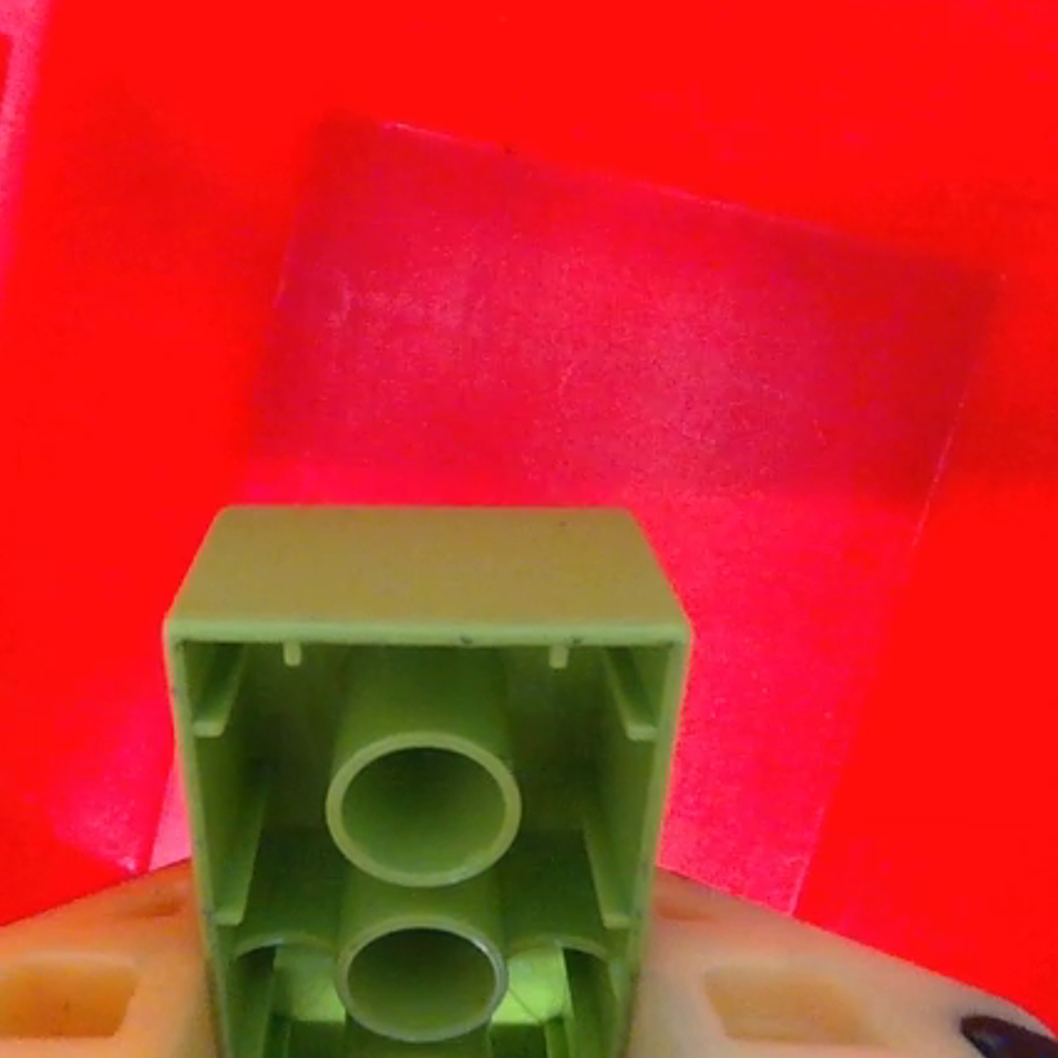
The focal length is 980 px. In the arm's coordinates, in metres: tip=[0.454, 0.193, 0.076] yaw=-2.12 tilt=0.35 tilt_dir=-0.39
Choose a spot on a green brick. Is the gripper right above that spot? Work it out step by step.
Green brick: pixel (425, 696)
Where the gripper would land: (421, 907)
Gap right in the image ≈ 0.001 m
Gap up in the image ≈ 0.027 m
Image right, in the arm's axes = (cos(yaw), sin(yaw)) = (cos(-2.12), sin(-2.12)) = (-0.522, -0.853)
Image up, in the arm's axes = (-sin(yaw), cos(yaw)) = (0.853, -0.522)
Move = gap right × image right + gap up × image up = 0.001 × (-0.522, -0.853) + 0.027 × (0.853, -0.522) = (0.023, -0.015) m
New position = tip + move = (0.454, 0.193) + (0.023, -0.015) = (0.477, 0.178) m
Length of the move = √(0.023² + (-0.015)²) = 0.027 m
Lined up (within 0.02 m)? 0.027 ≥ 0.02, so no
